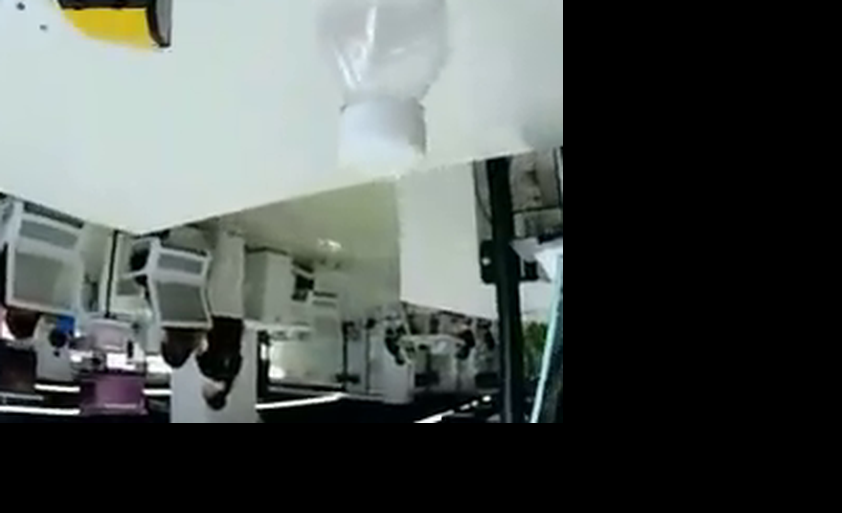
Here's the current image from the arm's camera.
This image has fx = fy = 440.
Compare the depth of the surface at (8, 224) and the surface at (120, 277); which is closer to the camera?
The surface at (8, 224).
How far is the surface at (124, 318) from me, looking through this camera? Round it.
3.4 m.
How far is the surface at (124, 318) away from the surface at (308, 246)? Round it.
1.8 m.
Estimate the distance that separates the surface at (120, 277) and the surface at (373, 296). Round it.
3.3 m.
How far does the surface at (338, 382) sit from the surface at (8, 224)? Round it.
4.7 m.
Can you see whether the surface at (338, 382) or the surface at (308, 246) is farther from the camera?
The surface at (338, 382).
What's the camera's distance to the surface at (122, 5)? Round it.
0.1 m.
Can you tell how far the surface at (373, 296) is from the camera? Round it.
5.4 m.
